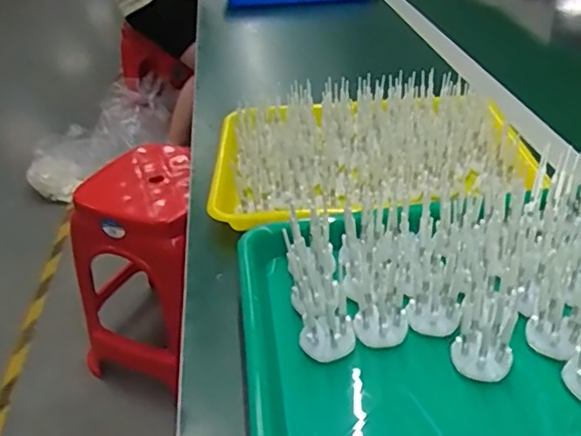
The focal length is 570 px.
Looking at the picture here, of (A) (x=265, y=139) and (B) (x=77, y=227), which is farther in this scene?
(B) (x=77, y=227)

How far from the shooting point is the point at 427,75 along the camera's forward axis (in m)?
0.67

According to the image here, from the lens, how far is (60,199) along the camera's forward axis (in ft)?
5.68

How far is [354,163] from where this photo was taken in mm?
600

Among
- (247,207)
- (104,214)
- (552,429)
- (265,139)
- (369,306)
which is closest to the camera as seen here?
(552,429)

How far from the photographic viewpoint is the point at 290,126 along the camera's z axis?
0.61 metres

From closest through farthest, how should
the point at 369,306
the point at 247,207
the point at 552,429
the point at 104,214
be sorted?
the point at 552,429
the point at 369,306
the point at 247,207
the point at 104,214

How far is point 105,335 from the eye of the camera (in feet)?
3.83

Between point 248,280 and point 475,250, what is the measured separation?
0.569ft

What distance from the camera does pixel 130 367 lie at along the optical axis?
122.5 centimetres

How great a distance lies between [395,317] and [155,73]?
1577 millimetres

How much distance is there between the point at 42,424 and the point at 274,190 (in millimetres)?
831

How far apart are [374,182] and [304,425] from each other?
0.905 ft

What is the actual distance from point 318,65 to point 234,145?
27.63 inches

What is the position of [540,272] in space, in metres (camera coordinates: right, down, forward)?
(0.185, 0.040, 0.425)

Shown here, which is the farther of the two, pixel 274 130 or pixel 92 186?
pixel 92 186

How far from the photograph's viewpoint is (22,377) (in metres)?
1.27

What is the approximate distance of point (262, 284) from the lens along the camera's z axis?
1.466 feet

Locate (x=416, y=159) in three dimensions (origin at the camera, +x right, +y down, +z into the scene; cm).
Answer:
(13.1, -6.0, 59.5)

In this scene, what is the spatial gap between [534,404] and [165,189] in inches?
32.55

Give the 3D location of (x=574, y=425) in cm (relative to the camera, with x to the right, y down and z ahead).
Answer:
(16.6, 12.2, 33.7)

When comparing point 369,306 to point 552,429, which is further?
point 369,306

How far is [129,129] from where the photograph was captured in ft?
5.57
